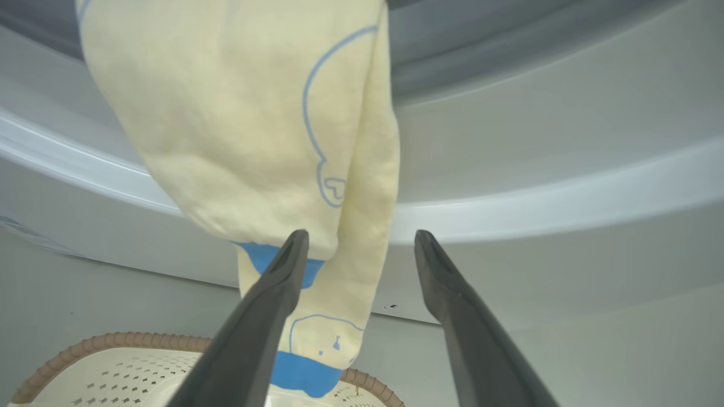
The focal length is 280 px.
lens-to-point at x=444, y=189 distance:
149 millimeters
line length the point at x=430, y=253 to the point at x=477, y=251:
86 millimeters
nearest to cam (the point at x=556, y=47|the point at x=659, y=215):
the point at x=556, y=47
nearer of the point at x=538, y=22 and the point at x=477, y=251:
the point at x=538, y=22
camera-to-point at x=430, y=253 distance:
90 millimeters
camera range to the point at x=283, y=263:
87 millimeters
the point at x=283, y=263–the point at x=538, y=22 distance:
105 millimeters
